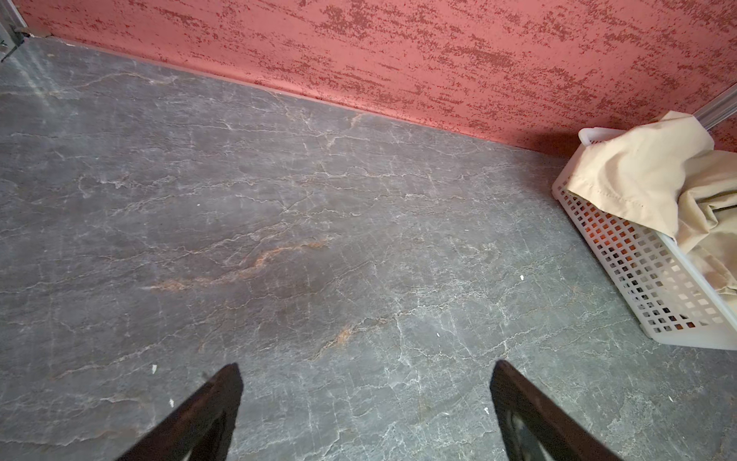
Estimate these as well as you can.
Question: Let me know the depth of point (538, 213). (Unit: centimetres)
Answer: 46.0 centimetres or so.

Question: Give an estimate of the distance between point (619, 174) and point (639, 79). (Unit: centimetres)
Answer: roughly 24.8 centimetres

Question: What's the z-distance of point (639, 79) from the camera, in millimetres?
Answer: 476 millimetres.

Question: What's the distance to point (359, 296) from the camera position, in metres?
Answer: It's 0.285 metres away.

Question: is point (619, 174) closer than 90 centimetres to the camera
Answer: yes

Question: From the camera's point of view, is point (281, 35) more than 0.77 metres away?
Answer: no

